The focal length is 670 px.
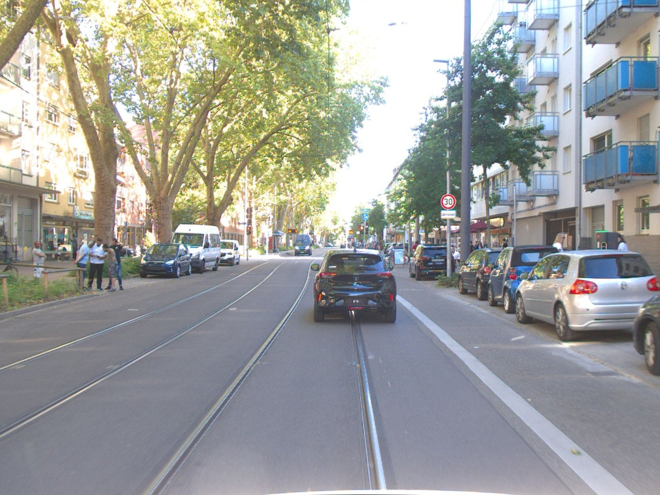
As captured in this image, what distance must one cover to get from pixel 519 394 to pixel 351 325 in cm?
619

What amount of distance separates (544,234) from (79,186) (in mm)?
37026

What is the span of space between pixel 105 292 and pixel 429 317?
12.7m

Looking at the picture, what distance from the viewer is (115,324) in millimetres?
13315

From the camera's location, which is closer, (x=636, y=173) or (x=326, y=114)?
(x=636, y=173)

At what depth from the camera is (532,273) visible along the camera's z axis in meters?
13.5

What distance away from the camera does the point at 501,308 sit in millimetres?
16719

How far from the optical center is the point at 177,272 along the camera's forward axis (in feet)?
105

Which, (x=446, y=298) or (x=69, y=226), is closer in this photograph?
(x=446, y=298)

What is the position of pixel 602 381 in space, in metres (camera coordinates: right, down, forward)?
(3.29, 1.54, 7.89)

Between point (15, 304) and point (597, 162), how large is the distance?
19897mm

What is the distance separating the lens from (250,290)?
76.1 ft

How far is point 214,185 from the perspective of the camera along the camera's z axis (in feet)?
205

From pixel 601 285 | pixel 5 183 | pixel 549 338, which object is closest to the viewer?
pixel 601 285

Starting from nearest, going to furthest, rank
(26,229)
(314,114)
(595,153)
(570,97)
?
(595,153) → (570,97) → (26,229) → (314,114)

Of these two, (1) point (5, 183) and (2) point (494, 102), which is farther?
(1) point (5, 183)

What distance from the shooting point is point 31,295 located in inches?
785

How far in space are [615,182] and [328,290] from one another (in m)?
15.1

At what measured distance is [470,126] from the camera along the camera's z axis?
941 inches

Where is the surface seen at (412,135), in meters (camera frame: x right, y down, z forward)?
(5.68, -7.34, 45.67)

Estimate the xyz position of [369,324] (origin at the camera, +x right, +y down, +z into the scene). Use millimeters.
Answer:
(786, 1445, 13099)

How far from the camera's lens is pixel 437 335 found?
11629 mm

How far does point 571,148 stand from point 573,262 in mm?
21179
